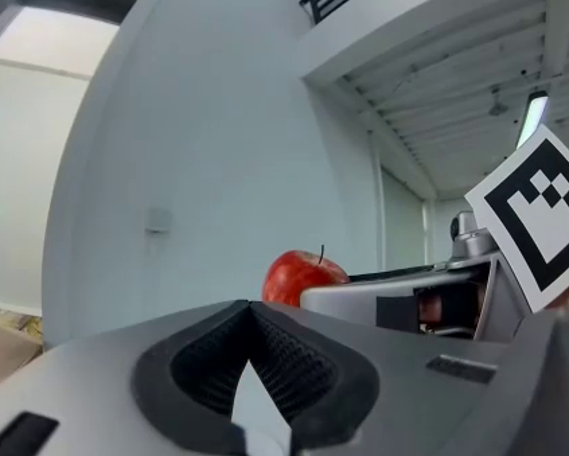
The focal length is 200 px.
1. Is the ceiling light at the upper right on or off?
The ceiling light is on.
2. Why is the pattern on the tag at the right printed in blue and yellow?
It isn't; the pattern is black and white.
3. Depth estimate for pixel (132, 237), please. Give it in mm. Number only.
561
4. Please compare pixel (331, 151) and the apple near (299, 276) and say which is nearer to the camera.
apple near (299, 276)
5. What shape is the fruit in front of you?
Roughly round.
